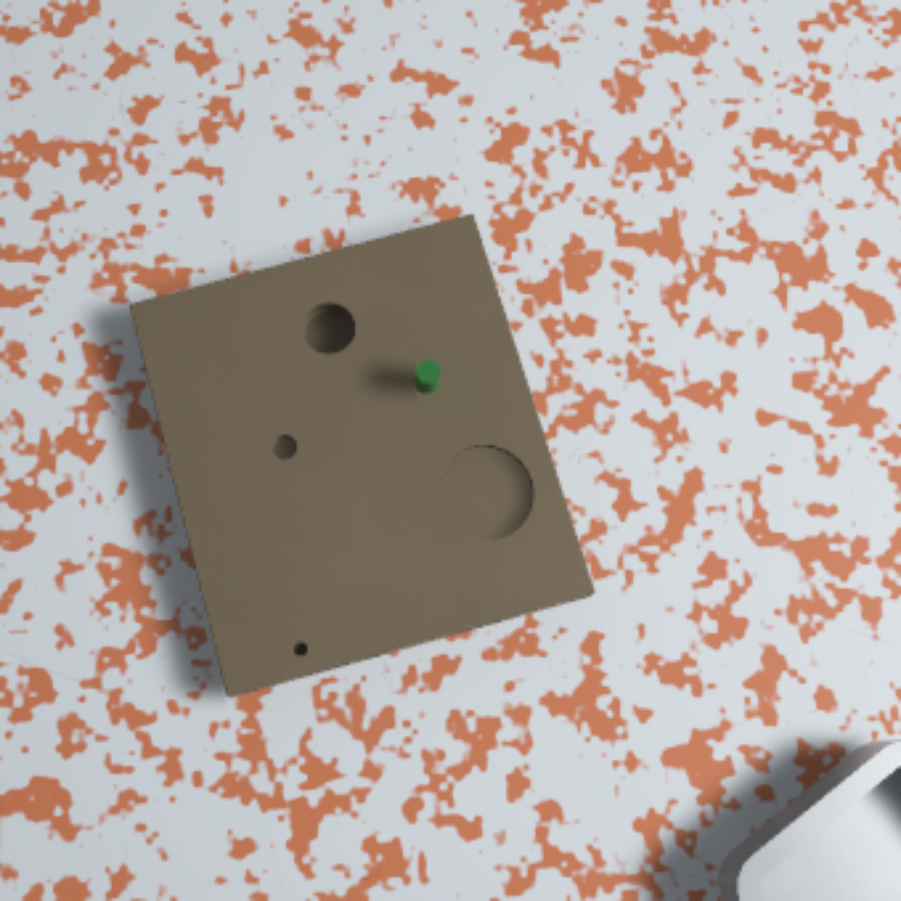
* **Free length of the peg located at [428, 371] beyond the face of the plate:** 13 millimetres
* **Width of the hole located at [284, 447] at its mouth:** 8 millimetres
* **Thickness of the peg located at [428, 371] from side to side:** 8 millimetres
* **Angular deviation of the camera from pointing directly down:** 13°
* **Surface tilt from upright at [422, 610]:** 90°
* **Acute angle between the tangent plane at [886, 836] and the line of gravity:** 90°
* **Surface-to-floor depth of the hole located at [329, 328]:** 11 millimetres
